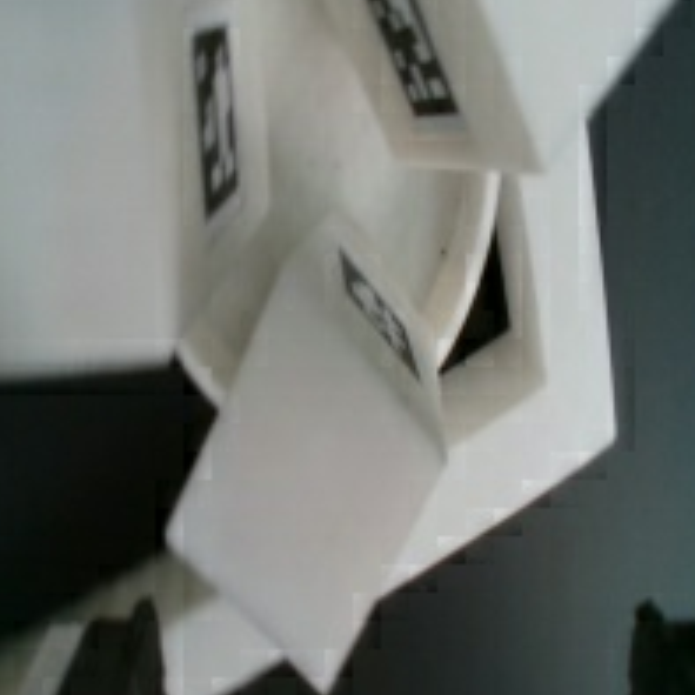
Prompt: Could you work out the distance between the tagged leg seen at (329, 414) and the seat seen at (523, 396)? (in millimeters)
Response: 87mm

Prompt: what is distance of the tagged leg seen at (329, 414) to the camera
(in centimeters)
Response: It's roughly 10.2cm from the lens.

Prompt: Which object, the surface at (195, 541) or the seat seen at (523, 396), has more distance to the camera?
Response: That would be the seat seen at (523, 396).

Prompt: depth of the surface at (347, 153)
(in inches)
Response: Maybe 6.5in.

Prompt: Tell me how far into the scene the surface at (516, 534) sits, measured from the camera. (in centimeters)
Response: Depth: 21.2cm.

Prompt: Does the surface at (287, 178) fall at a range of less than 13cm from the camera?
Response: Nope

